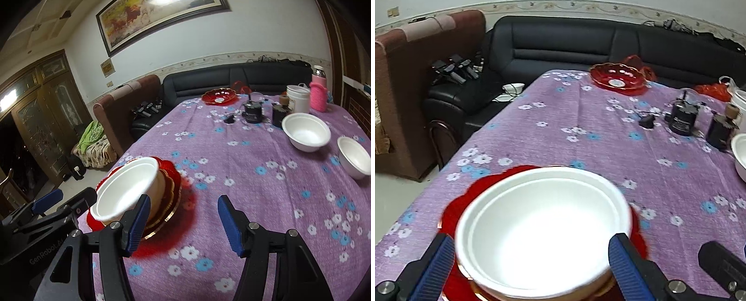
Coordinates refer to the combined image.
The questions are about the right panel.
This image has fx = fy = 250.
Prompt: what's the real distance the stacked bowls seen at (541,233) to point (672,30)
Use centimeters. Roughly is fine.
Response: 164 centimeters

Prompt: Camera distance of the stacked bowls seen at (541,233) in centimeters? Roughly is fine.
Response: Close to 25 centimeters.

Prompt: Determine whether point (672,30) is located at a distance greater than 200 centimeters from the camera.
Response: no

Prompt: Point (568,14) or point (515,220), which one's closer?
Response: Point (515,220) sits closer.

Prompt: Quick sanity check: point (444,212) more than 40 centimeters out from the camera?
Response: no

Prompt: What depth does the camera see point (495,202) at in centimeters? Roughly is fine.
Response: Maybe 25 centimeters.

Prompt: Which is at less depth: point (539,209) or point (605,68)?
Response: The nearer one is point (539,209).

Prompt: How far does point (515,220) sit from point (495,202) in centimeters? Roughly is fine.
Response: The distance is about 3 centimeters.

